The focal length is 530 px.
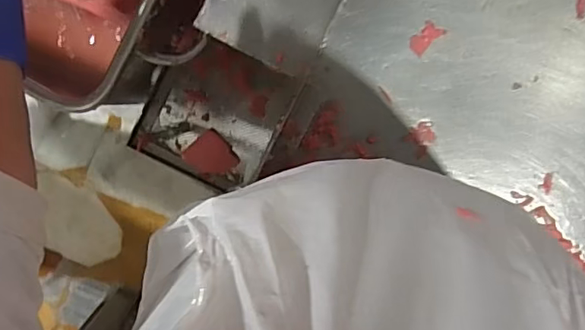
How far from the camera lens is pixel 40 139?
1.302 meters

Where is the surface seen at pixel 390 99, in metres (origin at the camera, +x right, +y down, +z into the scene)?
(0.120, -0.080, 0.649)

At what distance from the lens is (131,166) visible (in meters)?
1.370

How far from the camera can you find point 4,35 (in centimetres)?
44.9

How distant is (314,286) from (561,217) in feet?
1.746

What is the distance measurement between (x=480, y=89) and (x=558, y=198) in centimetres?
17.1

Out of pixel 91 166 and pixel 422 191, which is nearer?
pixel 422 191

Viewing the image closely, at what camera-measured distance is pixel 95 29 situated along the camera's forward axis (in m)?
0.854

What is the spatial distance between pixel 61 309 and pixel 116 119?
0.521 meters

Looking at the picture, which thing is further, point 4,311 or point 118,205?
point 118,205

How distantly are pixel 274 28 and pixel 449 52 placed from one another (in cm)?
21.5

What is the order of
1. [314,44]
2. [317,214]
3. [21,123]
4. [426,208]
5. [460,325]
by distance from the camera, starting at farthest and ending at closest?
[314,44] > [21,123] > [426,208] > [317,214] > [460,325]

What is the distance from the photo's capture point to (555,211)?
66.8 centimetres

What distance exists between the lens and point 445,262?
289 mm

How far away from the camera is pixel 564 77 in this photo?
653 mm

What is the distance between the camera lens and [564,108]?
658 millimetres

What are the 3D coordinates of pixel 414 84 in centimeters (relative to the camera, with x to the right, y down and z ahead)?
(15.0, -9.9, 64.9)

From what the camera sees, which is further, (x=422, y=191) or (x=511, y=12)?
(x=511, y=12)

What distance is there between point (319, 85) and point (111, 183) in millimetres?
887

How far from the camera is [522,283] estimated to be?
274 mm

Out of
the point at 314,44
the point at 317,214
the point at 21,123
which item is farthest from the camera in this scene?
the point at 314,44

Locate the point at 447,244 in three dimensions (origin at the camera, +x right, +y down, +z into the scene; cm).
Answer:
(8.9, 4.6, 30.4)

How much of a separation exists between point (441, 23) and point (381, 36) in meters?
0.073
